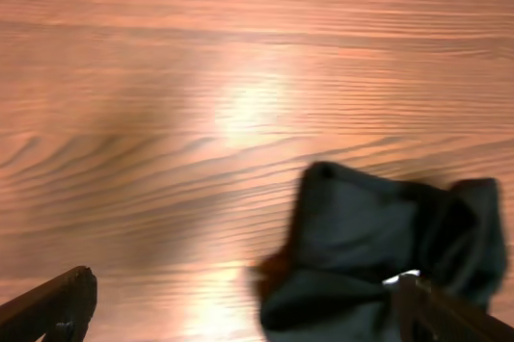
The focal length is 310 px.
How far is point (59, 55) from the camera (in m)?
0.25
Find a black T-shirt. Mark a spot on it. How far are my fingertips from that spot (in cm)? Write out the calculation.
Where the fingertips would meet: pixel (243, 285), depth ≈ 9.5 cm
Black T-shirt: pixel (381, 251), depth ≈ 31.6 cm
Ahead = object depth − fingertip depth = 31.6 − 9.5 = 22.1 cm
Right of the fingertips ≈ 13.7 cm
Down from the fingertips ≈ 4.5 cm
Total distance = √(ahead² + right² + down²) = √(22.1² + 13.7² + 4.5²) = 26.4 cm
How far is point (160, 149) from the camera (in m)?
0.28
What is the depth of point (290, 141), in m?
0.29
